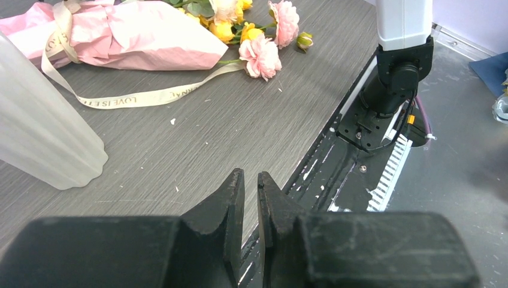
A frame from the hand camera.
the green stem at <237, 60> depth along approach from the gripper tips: 32.2 cm.
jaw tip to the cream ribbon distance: 30.5 cm.
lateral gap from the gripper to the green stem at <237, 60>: 2.6 cm to the left.
